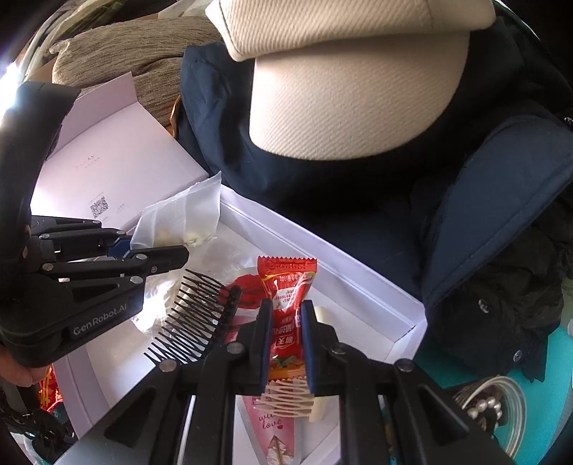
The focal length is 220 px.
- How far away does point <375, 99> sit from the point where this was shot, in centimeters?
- About 7 centimeters
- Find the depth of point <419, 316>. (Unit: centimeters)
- About 11 centimeters
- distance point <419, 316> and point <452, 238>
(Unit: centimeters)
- About 6 centimeters
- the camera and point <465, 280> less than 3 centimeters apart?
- Nope
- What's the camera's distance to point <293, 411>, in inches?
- About 5 inches
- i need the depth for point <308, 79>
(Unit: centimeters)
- About 8 centimeters
